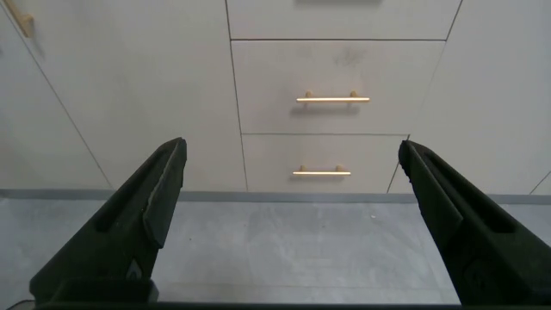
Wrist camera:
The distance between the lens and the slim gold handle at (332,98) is 62 centimetres.
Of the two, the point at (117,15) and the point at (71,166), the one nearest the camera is the point at (117,15).
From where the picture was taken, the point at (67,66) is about 59 centimetres away.
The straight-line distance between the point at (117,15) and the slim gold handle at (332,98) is 45 centimetres.
